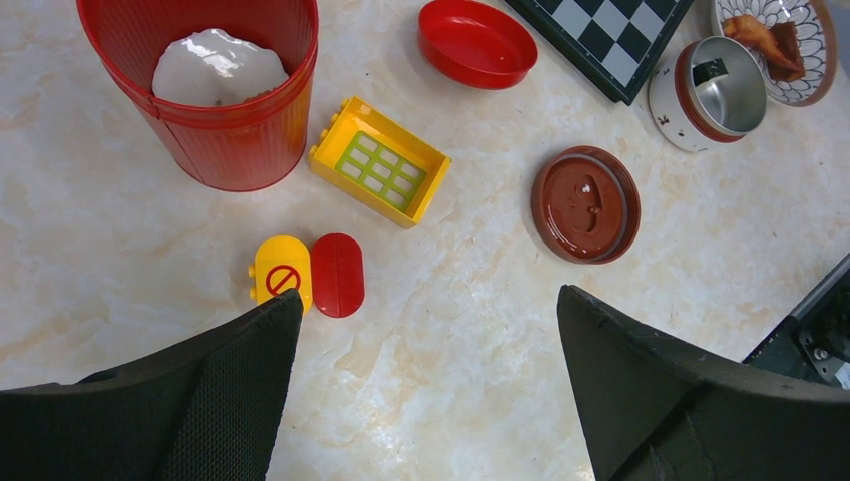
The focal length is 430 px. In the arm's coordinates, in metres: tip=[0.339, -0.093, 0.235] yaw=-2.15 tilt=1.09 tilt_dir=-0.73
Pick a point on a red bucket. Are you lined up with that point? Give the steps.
Red bucket: at (235, 144)
Going straight down, the gripper lands at: (357, 314)
Gap right in the image ≈ -0.085 m
Gap up in the image ≈ 0.088 m
Image right, in the arm's axes = (cos(yaw), sin(yaw)) = (cos(-2.15), sin(-2.15)) = (-0.547, -0.837)
Image up, in the arm's axes = (-sin(yaw), cos(yaw)) = (0.837, -0.547)
Move = gap right × image right + gap up × image up = -0.085 × (-0.547, -0.837) + 0.088 × (0.837, -0.547) = (0.120, 0.023) m
Target = tip + move = (0.339, -0.093) + (0.120, 0.023) = (0.459, -0.070) m
Distance to move = √(0.120² + 0.023²) = 0.122 m
Lined up (within 0.02 m)? 0.122 ≥ 0.02, so no
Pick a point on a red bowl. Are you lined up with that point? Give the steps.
Red bowl: at (476, 44)
Going straight down, the gripper lands at: (357, 314)
Gap right in the image ≈ 0.100 m
Gap up in the image ≈ 0.254 m
Image right, in the arm's axes = (cos(yaw), sin(yaw)) = (cos(-2.15), sin(-2.15)) = (-0.547, -0.837)
Image up, in the arm's axes = (-sin(yaw), cos(yaw)) = (0.837, -0.547)
Move = gap right × image right + gap up × image up = 0.100 × (-0.547, -0.837) + 0.254 × (0.837, -0.547) = (0.158, -0.223) m
Target = tip + move = (0.339, -0.093) + (0.158, -0.223) = (0.497, -0.316) m
Distance to move = √(0.158² + (-0.223)²) = 0.273 m
Lined up (within 0.02 m)? 0.273 ≥ 0.02, so no
